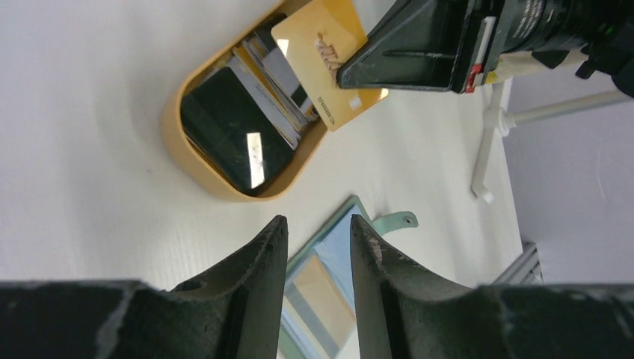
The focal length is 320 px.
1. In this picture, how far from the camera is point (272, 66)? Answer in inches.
~10 inches
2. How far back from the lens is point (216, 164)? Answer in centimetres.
~23 centimetres
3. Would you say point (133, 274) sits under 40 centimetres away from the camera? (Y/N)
Y
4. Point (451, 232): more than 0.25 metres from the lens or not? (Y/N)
Y
